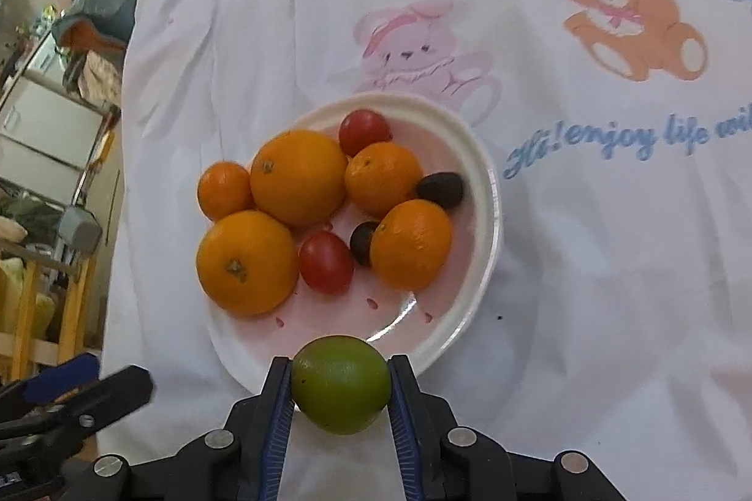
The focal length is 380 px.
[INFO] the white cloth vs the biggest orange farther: biggest orange
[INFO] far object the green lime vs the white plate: white plate
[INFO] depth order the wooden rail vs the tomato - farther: wooden rail
